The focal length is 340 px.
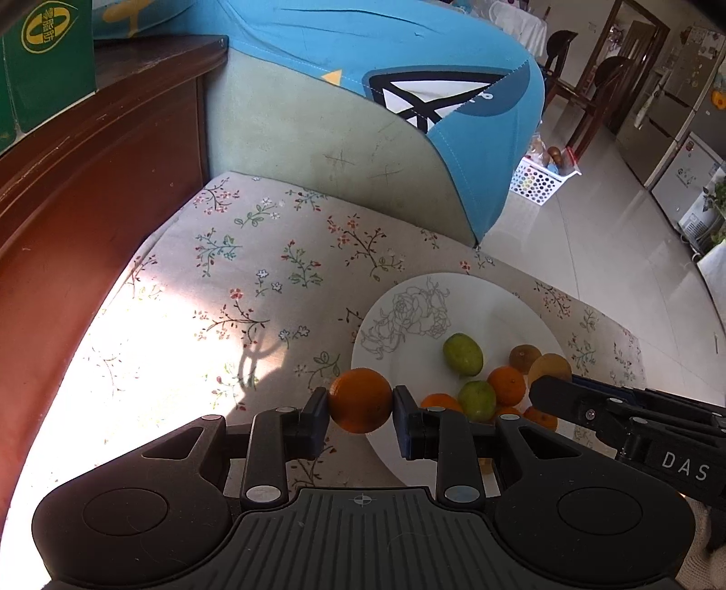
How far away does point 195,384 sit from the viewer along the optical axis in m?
0.220

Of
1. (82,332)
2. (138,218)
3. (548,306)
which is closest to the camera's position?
(82,332)

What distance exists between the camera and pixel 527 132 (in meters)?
0.248

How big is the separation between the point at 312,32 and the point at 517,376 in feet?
1.082

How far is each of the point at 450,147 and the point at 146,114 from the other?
0.261m

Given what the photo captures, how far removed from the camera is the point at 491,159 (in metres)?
0.267

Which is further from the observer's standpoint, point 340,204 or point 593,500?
point 340,204

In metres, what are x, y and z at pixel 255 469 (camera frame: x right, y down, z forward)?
(-0.025, 0.036, 0.070)

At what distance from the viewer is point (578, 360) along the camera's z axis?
0.308 metres

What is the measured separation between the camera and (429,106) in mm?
243

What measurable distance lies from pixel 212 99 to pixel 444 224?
28.0cm

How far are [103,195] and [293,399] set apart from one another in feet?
0.711

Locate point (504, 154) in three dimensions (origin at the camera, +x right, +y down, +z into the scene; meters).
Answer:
(0.126, -0.143, 0.262)

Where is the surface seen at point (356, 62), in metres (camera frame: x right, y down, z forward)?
(-0.006, -0.209, 0.227)

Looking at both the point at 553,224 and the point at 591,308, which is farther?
the point at 553,224

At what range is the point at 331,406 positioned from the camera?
140mm

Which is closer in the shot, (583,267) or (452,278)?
(452,278)

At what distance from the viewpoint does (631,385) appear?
307 mm

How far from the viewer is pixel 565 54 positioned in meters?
1.530

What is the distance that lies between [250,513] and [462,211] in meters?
0.321

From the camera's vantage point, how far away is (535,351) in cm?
26.1

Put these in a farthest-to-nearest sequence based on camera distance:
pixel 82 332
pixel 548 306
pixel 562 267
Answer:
pixel 562 267 > pixel 548 306 > pixel 82 332

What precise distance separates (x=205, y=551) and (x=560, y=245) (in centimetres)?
124.4
